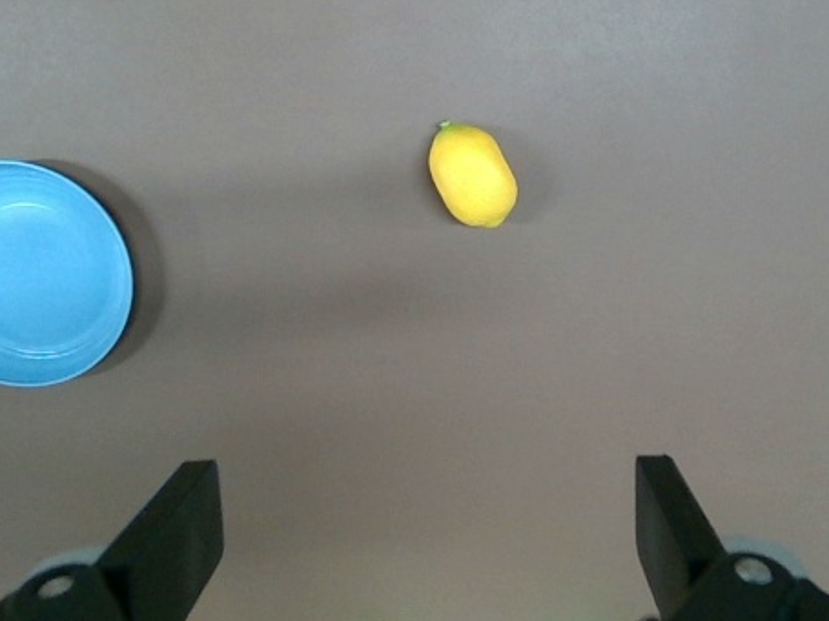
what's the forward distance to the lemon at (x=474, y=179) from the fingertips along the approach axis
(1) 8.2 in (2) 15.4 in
(2)
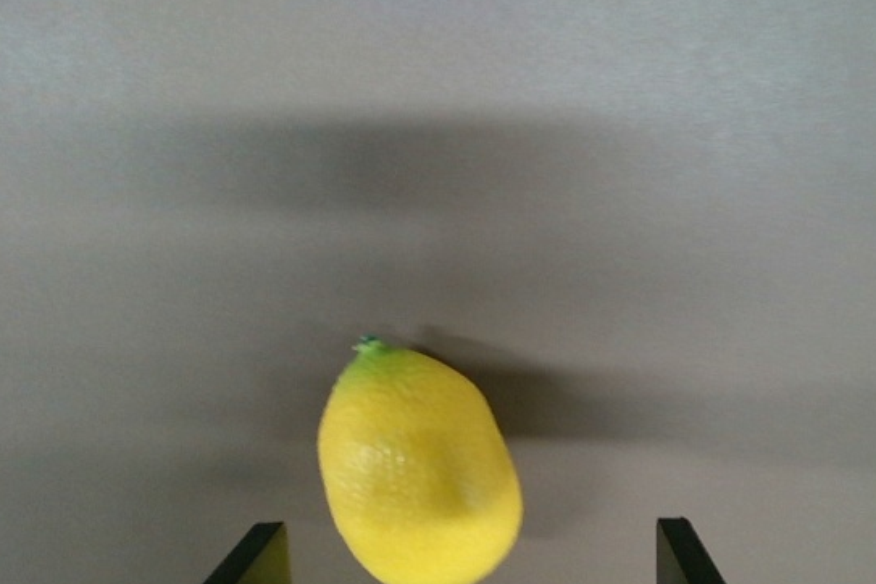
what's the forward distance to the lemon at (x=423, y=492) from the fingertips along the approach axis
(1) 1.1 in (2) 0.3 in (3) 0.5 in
(1)
